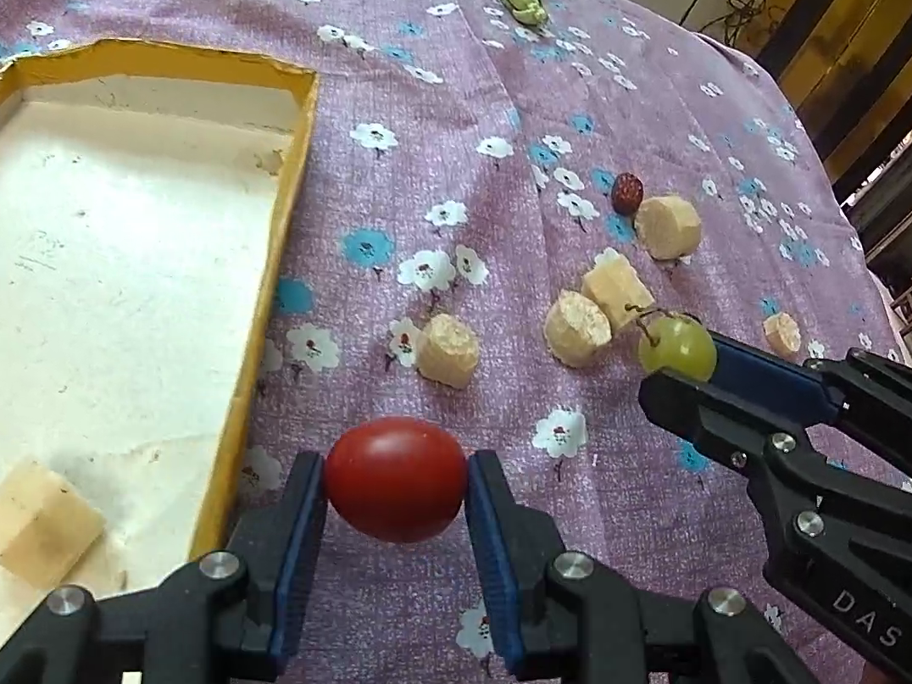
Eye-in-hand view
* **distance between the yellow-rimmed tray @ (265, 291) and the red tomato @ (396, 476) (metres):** 0.072
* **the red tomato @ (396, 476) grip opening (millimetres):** 32
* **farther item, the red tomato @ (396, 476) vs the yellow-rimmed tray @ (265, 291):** yellow-rimmed tray
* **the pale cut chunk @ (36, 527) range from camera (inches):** 4.4
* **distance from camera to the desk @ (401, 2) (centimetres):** 38.5
